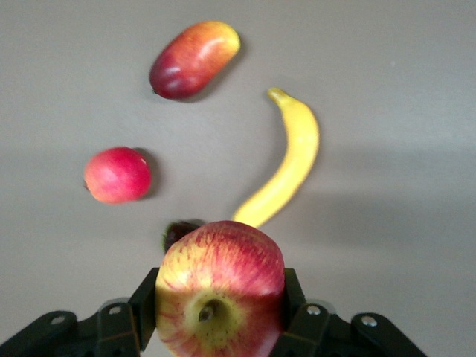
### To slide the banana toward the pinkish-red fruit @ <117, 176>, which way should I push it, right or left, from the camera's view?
left

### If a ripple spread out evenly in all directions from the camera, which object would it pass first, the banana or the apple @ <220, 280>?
the apple

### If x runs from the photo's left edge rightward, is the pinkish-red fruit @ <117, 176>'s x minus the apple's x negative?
yes

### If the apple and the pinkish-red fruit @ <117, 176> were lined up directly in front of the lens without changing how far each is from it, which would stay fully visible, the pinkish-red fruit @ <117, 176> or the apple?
the apple

